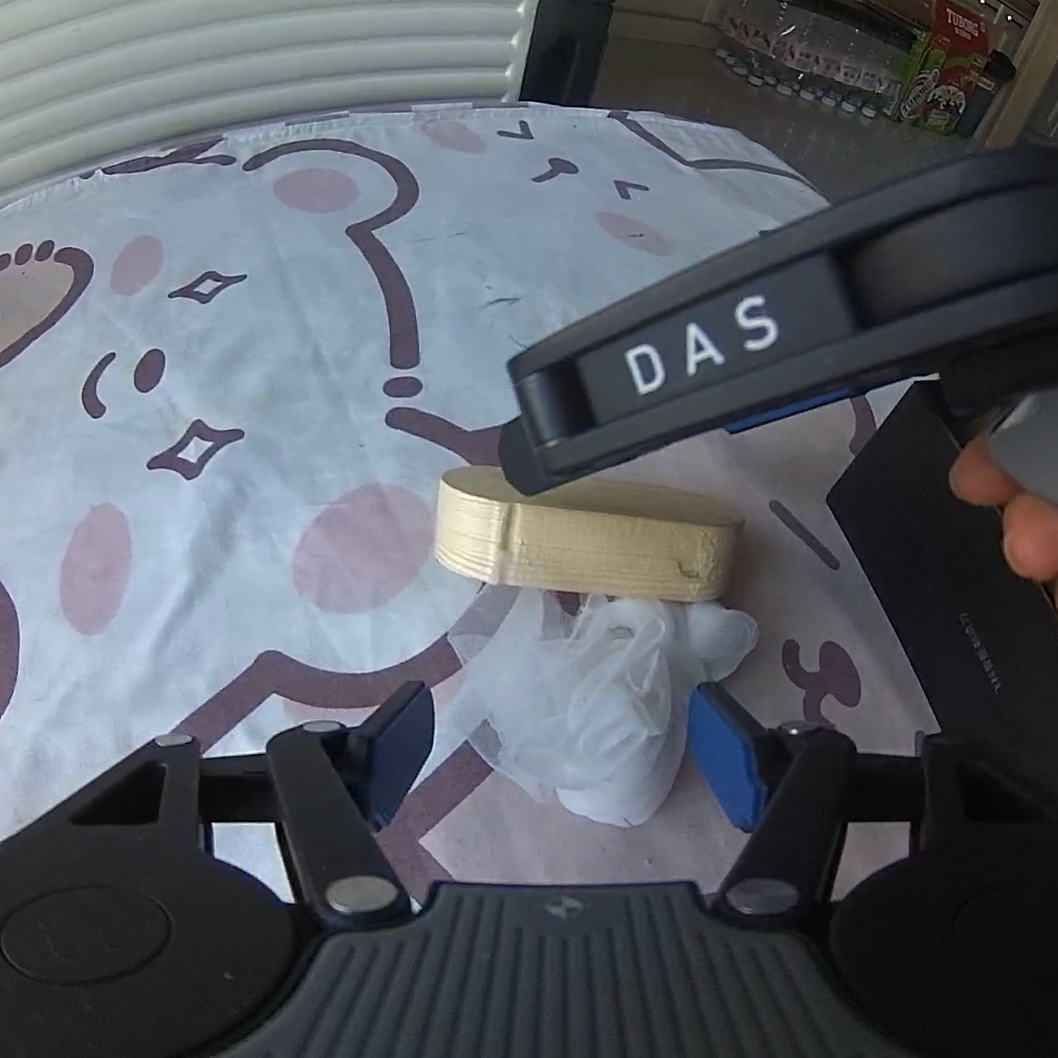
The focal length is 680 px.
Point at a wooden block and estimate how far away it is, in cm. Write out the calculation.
Position in the image: (611, 537)
Endpoints: (437, 519), (733, 551)
Apparent span = sqrt((733 - 437)**2 + (551 - 519)**2) = 298 px
Real span ~ 8.5 cm
Distance from the camera = focal length * real span / apparent span = 680 * 8.5 / 298 = 19.4 cm
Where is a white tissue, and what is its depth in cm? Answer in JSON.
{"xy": [571, 707], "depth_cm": 15.4}
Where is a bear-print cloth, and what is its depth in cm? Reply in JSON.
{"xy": [151, 422], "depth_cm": 22.2}
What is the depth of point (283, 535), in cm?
20.7
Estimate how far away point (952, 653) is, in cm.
20.5
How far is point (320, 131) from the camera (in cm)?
34.2
